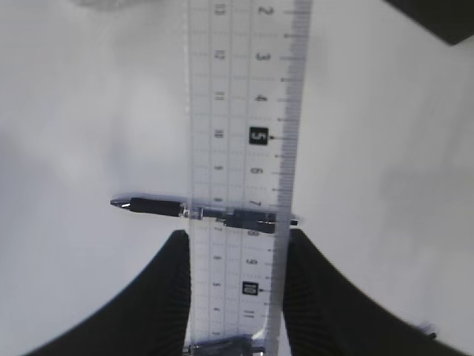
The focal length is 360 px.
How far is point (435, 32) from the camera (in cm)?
27.9
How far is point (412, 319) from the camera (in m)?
0.30
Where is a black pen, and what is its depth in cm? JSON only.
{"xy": [255, 220], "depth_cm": 10.8}
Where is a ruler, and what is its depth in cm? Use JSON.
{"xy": [247, 44], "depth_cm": 9.1}
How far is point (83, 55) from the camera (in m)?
0.30
